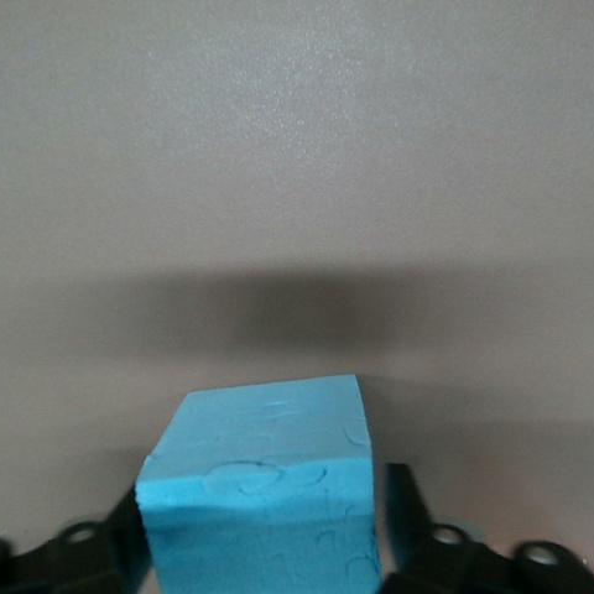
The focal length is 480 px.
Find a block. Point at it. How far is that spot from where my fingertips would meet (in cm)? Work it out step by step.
Where the fingertips would meet: at (279, 483), depth ≈ 16.4 cm
Block: at (254, 491), depth ≈ 11.2 cm
Ahead = object depth - fingertip depth = 11.2 - 16.4 = -5.2 cm
Right of the fingertips ≈ -0.3 cm
Down from the fingertips ≈ -1.8 cm
Straight-line distance = √(ahead² + right² + down²) = √((-5.2)² + (-0.3)² + (-1.8)²) = 5.5 cm
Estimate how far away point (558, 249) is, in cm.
16.1
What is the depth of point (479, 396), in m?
0.172
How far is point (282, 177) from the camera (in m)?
0.156
